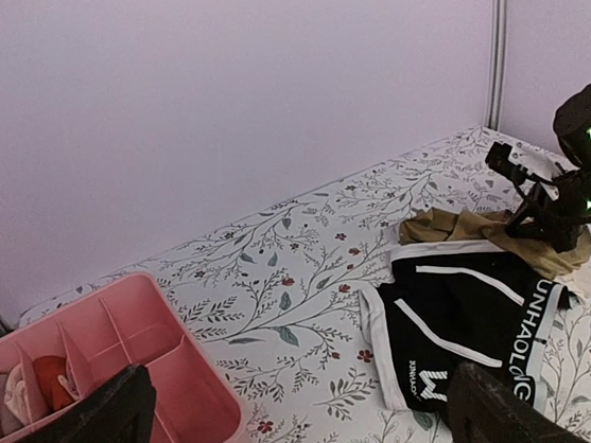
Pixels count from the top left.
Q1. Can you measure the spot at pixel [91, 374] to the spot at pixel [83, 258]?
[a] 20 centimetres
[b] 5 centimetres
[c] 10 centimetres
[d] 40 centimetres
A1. [a]

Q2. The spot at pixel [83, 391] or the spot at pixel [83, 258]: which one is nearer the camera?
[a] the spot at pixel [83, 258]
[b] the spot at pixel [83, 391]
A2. [b]

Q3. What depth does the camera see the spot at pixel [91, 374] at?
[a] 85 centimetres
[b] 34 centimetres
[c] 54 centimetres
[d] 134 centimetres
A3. [b]

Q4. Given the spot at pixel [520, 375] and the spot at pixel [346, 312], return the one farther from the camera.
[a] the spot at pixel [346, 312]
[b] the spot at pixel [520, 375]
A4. [a]

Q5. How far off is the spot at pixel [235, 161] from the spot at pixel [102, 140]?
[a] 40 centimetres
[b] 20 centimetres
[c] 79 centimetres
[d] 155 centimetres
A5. [b]

